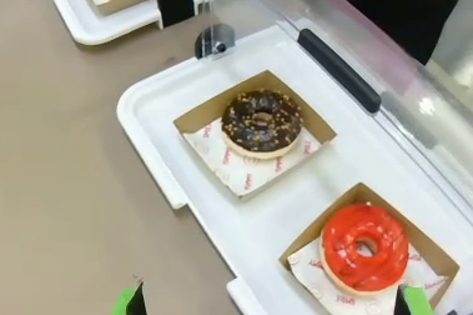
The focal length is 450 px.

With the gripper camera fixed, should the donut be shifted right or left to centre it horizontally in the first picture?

left

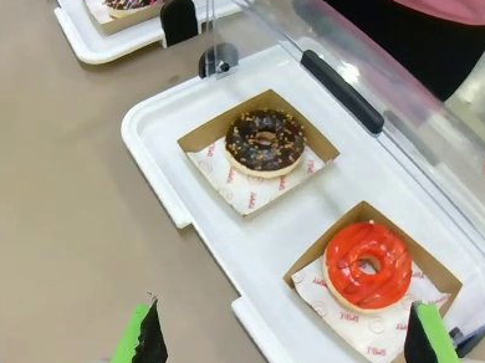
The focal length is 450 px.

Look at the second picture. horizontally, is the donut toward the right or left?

right

